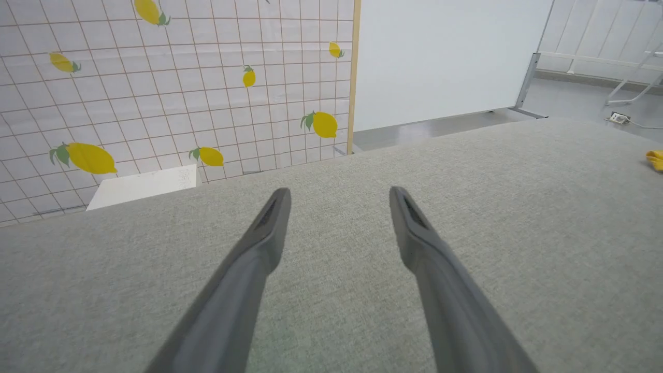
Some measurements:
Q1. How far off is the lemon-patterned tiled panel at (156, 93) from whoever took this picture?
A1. 54.9 centimetres

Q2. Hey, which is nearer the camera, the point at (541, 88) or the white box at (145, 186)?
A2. the white box at (145, 186)

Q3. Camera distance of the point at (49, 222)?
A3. 18.0 centimetres

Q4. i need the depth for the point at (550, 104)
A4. 185.8 centimetres

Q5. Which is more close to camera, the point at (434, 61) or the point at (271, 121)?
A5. the point at (271, 121)

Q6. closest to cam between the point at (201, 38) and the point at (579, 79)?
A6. the point at (201, 38)

